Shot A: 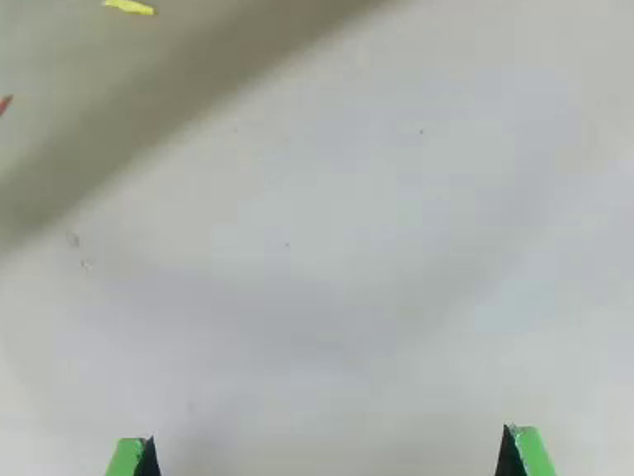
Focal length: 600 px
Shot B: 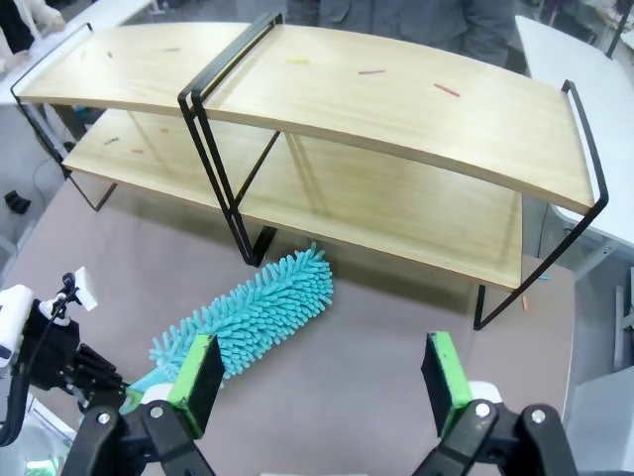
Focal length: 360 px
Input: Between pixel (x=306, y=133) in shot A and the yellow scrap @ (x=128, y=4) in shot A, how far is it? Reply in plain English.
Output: Just about 4.6 inches.
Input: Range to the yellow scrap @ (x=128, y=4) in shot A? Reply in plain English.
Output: About 10.7 inches from the camera.
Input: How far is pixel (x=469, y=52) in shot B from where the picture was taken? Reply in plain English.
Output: Close to 27.7 inches.
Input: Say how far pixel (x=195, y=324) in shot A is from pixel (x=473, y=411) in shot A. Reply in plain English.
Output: Around 4.6 inches, point to point.
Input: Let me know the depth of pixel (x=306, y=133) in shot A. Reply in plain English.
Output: I'd say 9.8 inches.
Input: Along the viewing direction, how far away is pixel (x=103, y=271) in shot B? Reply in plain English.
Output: That's 24.7 inches.
